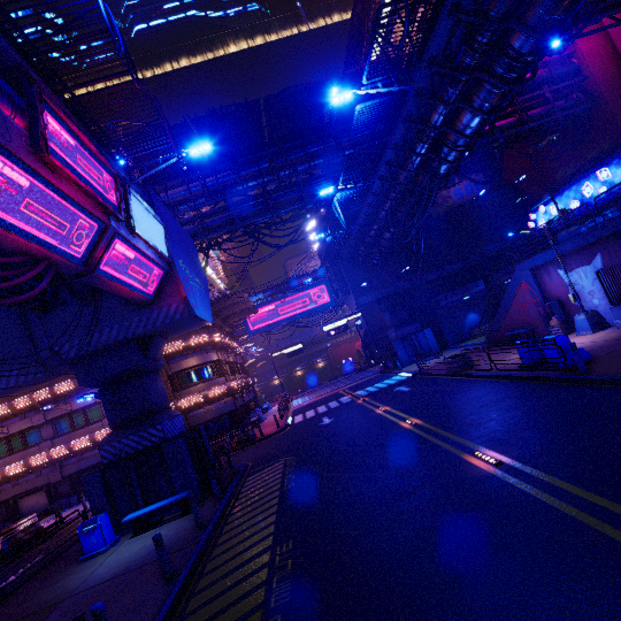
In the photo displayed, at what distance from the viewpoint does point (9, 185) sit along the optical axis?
7483 mm

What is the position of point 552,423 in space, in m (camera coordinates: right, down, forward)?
(6.43, 3.02, 9.57)

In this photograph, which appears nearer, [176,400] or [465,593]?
[465,593]

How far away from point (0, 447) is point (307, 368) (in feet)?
176

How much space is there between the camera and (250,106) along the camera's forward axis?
872 inches

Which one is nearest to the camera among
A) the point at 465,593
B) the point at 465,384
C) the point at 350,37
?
the point at 465,593

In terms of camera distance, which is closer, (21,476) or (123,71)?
(123,71)

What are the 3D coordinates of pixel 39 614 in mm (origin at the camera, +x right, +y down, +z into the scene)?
(-7211, 8122, 9773)

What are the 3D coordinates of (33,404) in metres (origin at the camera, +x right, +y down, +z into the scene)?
(-21.89, 7.47, 29.45)

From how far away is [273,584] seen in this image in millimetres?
7178

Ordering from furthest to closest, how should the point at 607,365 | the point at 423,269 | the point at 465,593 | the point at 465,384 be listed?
the point at 423,269, the point at 465,384, the point at 607,365, the point at 465,593

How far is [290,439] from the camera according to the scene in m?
22.0

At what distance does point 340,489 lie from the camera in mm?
10825

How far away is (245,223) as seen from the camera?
25234 mm

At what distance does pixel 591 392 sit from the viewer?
10.7 meters

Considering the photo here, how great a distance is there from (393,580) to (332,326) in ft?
117

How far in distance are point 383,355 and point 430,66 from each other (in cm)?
4519

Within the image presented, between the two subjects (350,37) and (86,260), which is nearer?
(86,260)

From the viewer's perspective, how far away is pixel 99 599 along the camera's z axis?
9223 millimetres

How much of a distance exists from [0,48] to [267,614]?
12603 mm

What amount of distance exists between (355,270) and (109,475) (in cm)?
2740

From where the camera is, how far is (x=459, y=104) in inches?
581

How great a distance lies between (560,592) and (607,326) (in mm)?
17565
